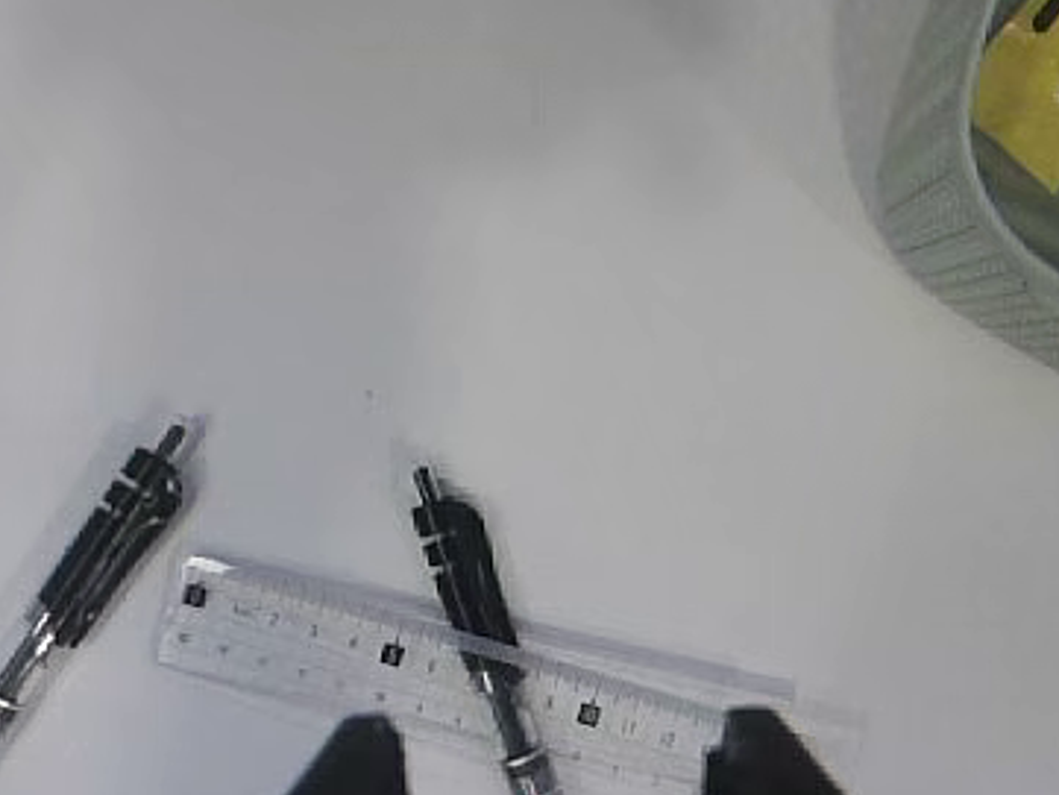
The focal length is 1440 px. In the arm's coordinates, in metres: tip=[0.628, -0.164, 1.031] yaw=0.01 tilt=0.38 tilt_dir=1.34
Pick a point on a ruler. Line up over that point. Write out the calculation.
Ruler: at (626, 720)
Going straight down, the gripper lands at: (439, 502)
Error right in the picture ≈ 0.046 m
Error up in the picture ≈ -0.054 m
Picture right, in the arm's axes = (cos(yaw), sin(yaw)) = (cos(0.01), sin(0.01)) = (1.000, 0.010)
Picture up, in the arm's axes = (-sin(yaw), cos(yaw)) = (-0.010, 1.000)
Move = error right · picture right + error up · picture up = 0.046 · (1.000, 0.010) + (-0.054) · (-0.010, 1.000) = (0.047, -0.054) m
Target = tip + move = (0.628, -0.164) + (0.047, -0.054) = (0.675, -0.218) m
Distance to move = √(0.047² + (-0.054)²) = 0.072 m
Lined up to begin with (within 0.02 m)? 0.072 ≥ 0.02, so no
